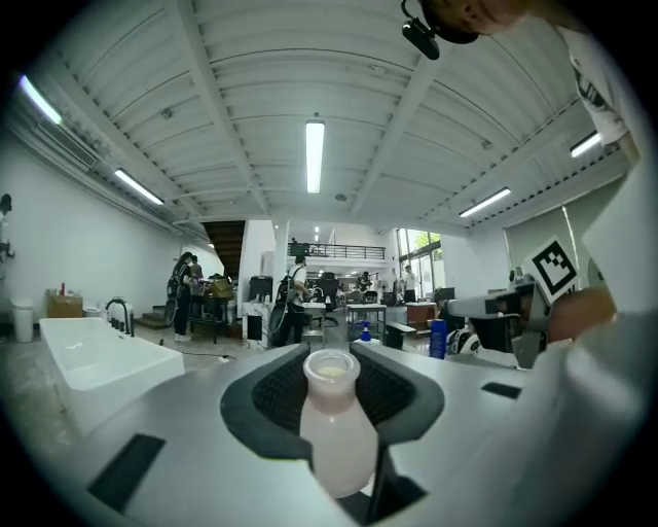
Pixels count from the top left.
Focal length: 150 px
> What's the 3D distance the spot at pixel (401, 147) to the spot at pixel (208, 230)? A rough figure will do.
approx 5.2 meters
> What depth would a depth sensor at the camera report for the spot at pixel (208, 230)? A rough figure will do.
That's 3.9 meters.
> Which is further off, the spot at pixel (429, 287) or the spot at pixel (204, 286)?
It would be the spot at pixel (429, 287).
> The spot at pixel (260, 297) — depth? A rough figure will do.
About 3.2 meters.
